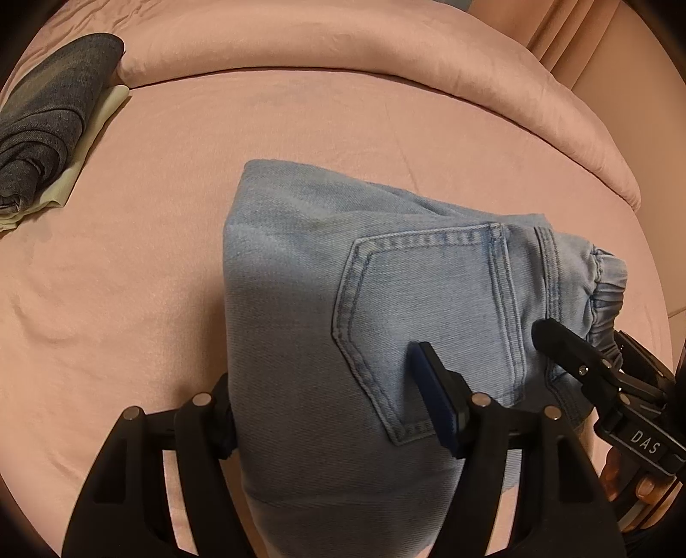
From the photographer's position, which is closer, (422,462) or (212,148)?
(422,462)

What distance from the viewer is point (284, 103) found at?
0.634 feet

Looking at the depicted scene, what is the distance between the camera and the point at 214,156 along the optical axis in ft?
0.53

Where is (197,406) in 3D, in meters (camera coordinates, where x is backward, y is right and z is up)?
(-0.070, -0.048, -0.041)

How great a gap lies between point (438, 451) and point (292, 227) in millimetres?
118

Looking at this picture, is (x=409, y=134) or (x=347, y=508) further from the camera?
(x=409, y=134)

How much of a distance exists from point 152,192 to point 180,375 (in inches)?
4.86

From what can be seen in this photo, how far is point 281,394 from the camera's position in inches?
3.49

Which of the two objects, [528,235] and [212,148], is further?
[212,148]

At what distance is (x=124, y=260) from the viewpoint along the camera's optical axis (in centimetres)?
12.1

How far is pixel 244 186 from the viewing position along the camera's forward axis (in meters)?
0.12

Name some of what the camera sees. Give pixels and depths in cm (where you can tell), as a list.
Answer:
- folded dark denim garment (51, 107)
- pink bed sheet (150, 214): 13.5 cm

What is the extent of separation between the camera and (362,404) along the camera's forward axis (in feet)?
0.31

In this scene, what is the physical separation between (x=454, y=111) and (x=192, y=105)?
0.914 ft

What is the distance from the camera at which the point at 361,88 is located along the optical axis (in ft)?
0.73

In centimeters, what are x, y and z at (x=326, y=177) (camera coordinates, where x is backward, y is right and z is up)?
(-13.0, -0.9, 5.4)

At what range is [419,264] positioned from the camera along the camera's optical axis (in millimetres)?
117

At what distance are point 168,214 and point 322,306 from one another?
0.12 meters
